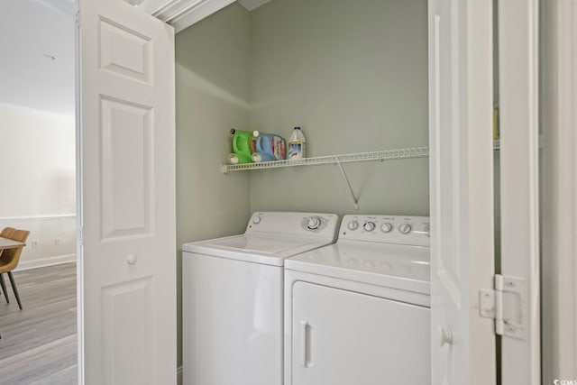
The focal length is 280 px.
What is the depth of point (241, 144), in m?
2.11
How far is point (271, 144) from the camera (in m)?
2.08
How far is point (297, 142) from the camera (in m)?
2.02
